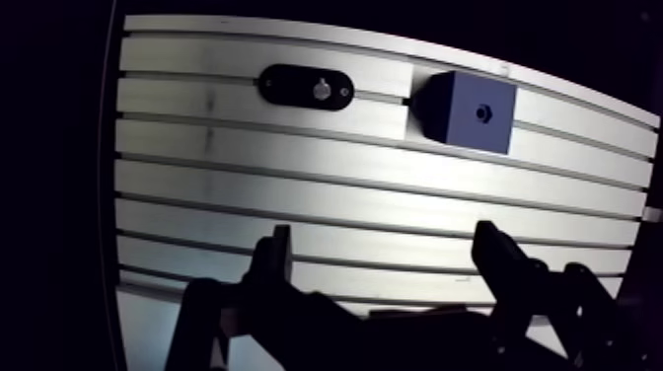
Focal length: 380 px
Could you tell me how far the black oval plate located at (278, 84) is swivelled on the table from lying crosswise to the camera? about 7°
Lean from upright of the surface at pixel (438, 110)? about 4°
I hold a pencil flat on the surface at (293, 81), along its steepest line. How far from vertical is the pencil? about 85°
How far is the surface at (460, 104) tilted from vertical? about 90°
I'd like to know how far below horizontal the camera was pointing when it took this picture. about 78°
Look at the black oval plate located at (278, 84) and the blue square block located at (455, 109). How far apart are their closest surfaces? about 0.068 m
